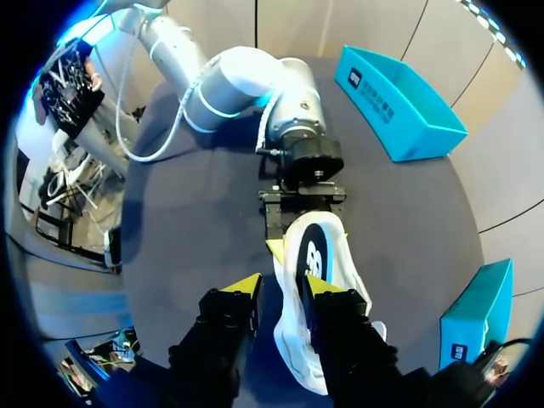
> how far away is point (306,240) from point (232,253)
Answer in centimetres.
14.5 centimeters
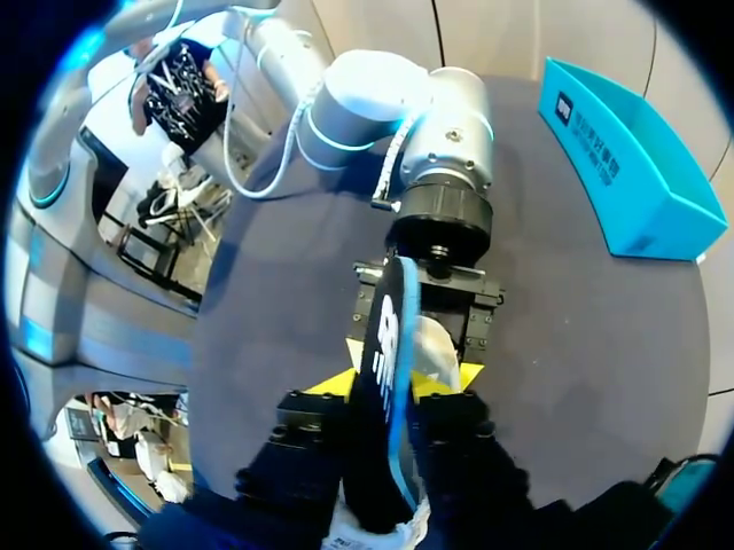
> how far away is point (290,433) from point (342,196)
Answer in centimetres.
32.9 centimeters
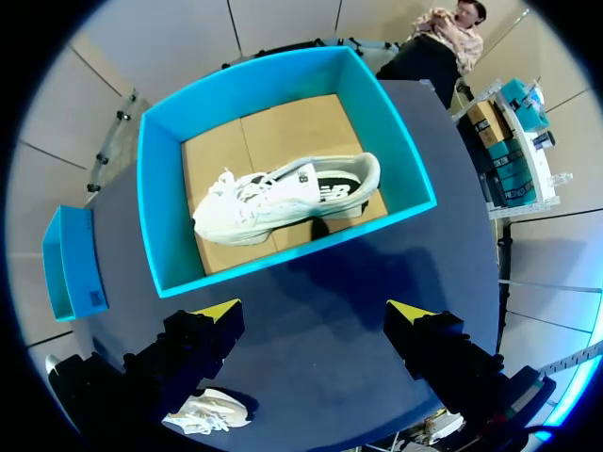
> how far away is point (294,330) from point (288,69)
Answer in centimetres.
46.4 centimeters
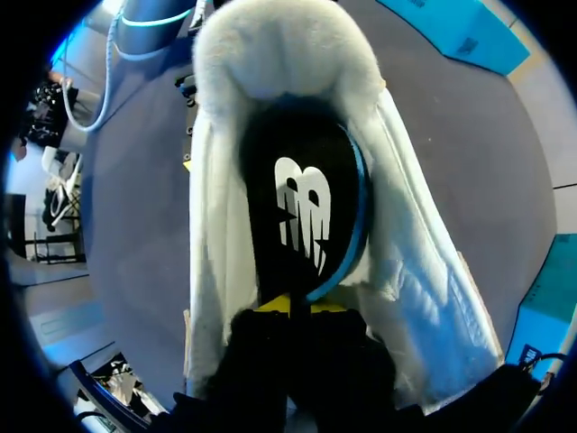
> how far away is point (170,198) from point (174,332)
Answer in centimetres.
13.6 centimeters
